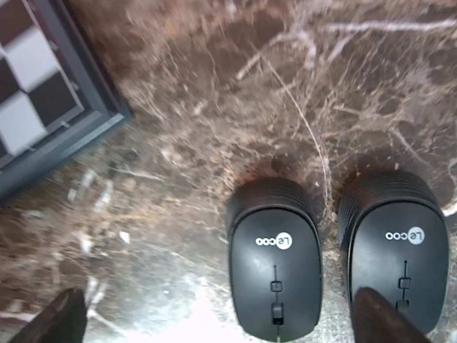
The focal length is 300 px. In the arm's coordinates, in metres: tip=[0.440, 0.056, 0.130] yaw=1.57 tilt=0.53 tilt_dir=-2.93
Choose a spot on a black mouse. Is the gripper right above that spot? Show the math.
Black mouse: at (274, 243)
Where the gripper would land: (234, 227)
Error right in the picture: about 0.024 m
Error up in the picture: about -0.007 m
Picture right, in the arm's axes = (cos(yaw), sin(yaw)) = (cos(1.57), sin(1.57)) = (0.001, 1.000)
Picture up, in the arm's axes = (-sin(yaw), cos(yaw)) = (-1.000, 0.001)
Move = error right * picture right + error up * picture up = 0.024 * (0.001, 1.000) + (-0.007) * (-1.000, 0.001) = (0.007, 0.024) m
Target = tip + move = (0.440, 0.056) + (0.007, 0.024) = (0.447, 0.080) m
Distance to move = sqrt(0.007^2 + 0.024^2) = 0.025 m
Lined up (within 0.02 m)? 0.025 >= 0.02, so no
